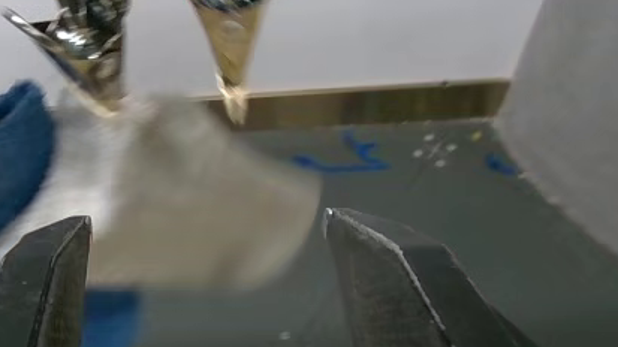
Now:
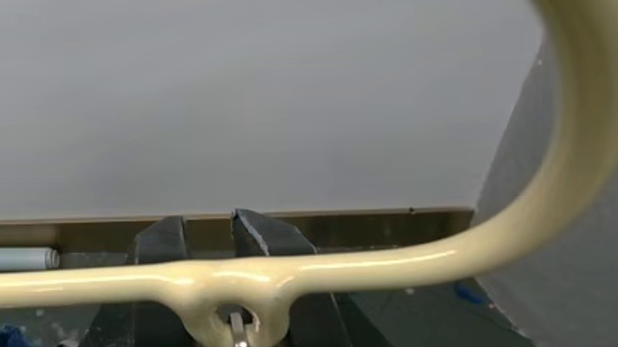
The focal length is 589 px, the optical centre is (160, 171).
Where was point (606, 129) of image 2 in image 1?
out of view
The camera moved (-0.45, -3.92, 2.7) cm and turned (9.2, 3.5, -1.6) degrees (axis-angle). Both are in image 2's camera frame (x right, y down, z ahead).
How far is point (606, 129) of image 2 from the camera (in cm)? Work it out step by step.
Match in image 1: out of view, so can't triangulate
Estimated depth ~ 6.3 cm
